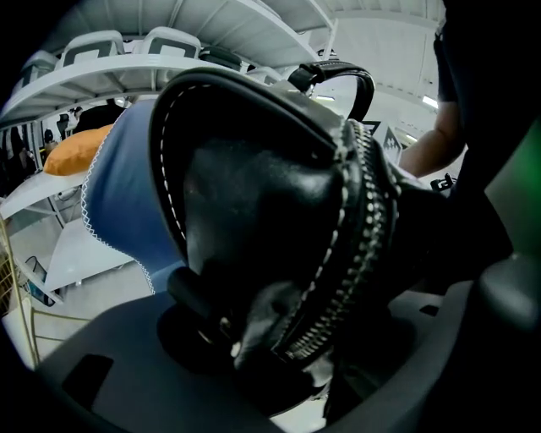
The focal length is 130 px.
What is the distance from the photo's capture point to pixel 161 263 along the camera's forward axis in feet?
0.863

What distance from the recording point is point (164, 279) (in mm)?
254

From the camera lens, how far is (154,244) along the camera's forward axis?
0.244 metres
